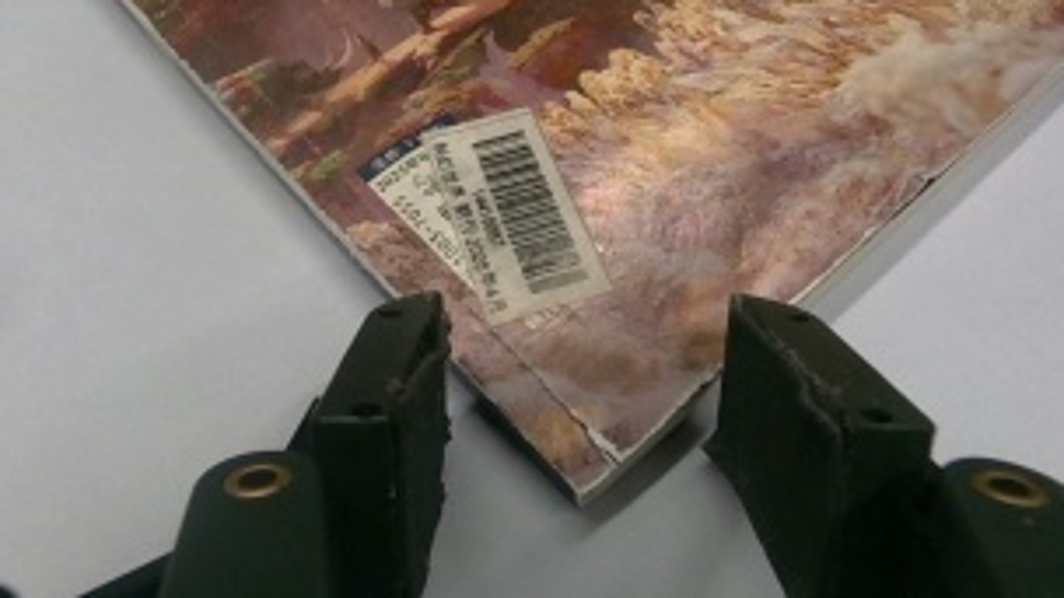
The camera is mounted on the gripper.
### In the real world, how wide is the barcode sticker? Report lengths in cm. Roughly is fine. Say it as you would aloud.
two centimetres

